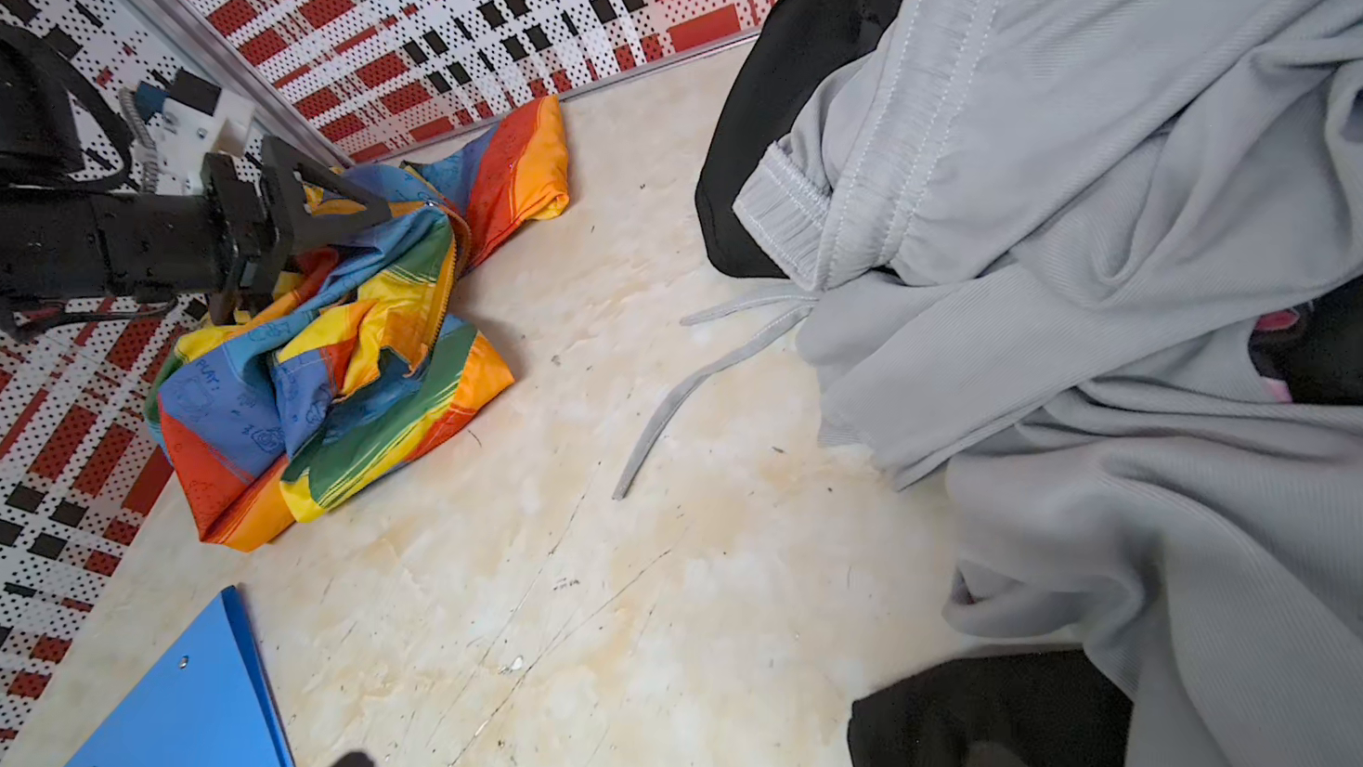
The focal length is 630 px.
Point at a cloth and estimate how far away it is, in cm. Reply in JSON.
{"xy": [293, 404], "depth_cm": 42.6}
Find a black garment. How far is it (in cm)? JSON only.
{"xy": [832, 13], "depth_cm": 34.7}
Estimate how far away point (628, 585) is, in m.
0.315
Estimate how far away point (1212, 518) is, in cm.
14.8
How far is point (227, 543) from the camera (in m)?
0.440
